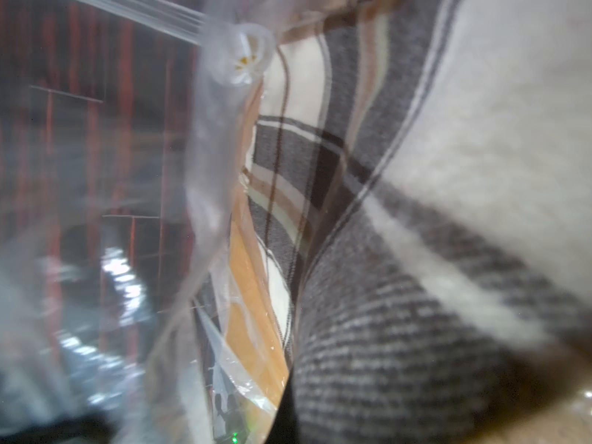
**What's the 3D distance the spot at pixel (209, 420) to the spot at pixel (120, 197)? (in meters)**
0.493

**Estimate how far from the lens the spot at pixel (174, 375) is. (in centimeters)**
53.6

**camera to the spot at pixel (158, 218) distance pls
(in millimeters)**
636

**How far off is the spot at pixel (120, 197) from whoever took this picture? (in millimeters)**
599

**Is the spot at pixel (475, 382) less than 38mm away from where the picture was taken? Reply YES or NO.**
NO

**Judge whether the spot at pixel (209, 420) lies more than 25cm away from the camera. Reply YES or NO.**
YES

